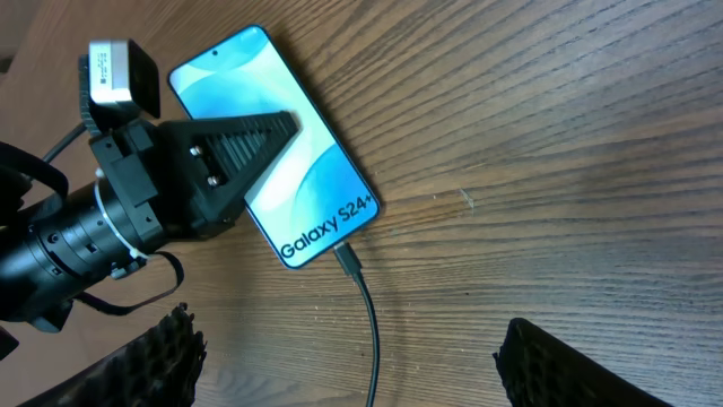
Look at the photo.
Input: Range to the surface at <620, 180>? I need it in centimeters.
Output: 17.5
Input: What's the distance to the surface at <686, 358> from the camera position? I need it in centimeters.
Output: 17.6
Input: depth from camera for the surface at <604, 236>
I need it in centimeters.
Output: 18.4
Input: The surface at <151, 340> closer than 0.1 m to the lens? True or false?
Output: true
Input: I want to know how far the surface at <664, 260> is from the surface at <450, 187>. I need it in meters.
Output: 0.110
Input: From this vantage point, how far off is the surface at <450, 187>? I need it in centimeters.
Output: 22.5
